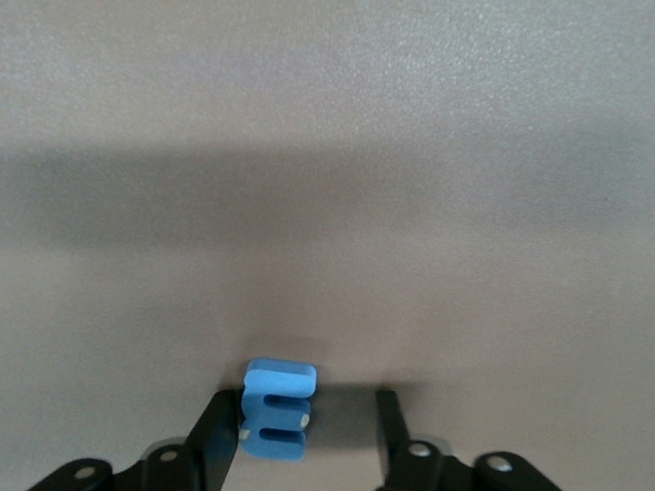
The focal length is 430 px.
distance from camera to the point at <179, 369> (cm): 14.7
the point at <462, 93> camera depth (cm): 12.5
camera range to the point at <562, 136> (cm): 12.9
the point at <653, 478> camera range (cm): 16.5
